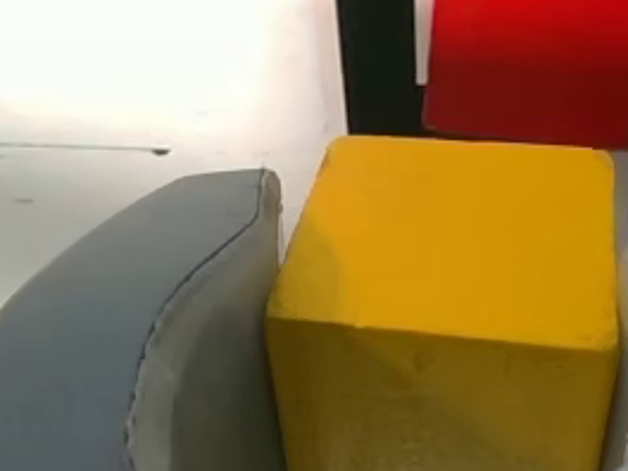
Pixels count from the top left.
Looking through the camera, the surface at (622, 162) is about 23.0cm away.
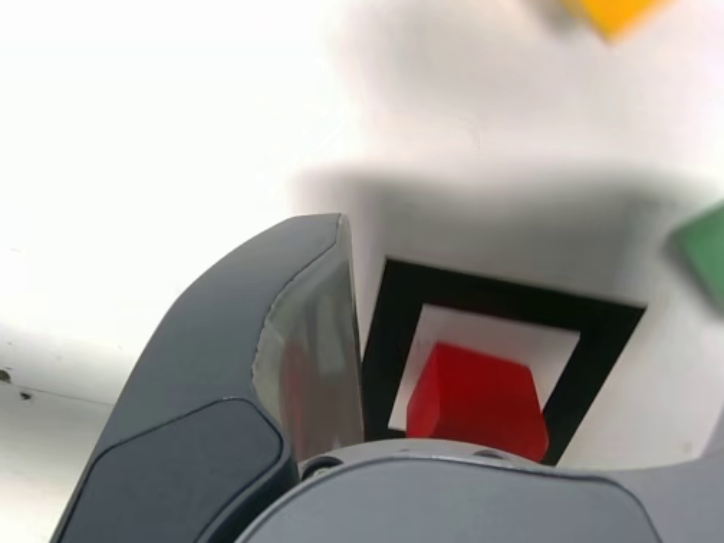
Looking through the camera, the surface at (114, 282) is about 22.0cm away.
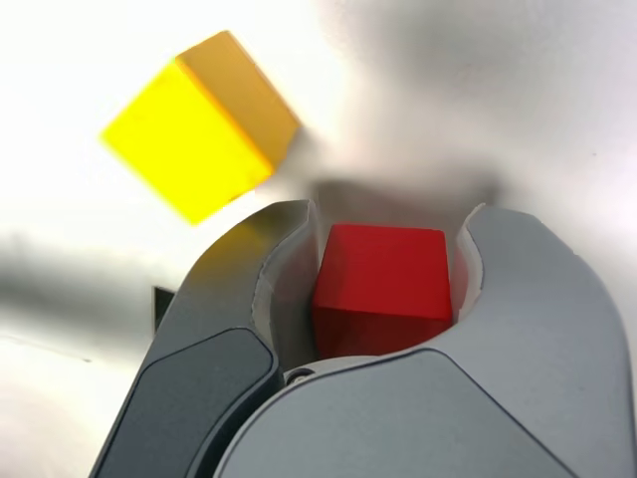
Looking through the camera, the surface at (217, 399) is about 6.4cm away.
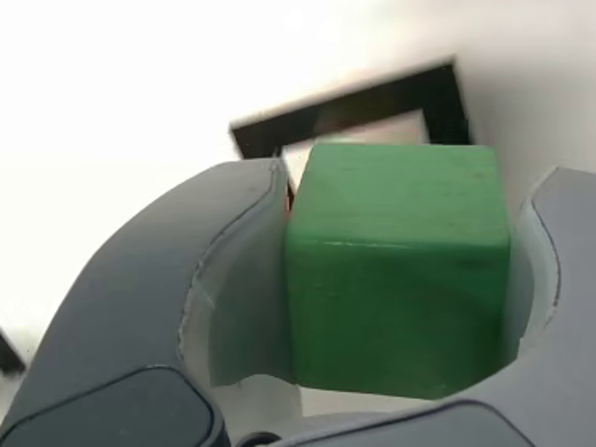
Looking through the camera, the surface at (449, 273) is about 10.4cm away.
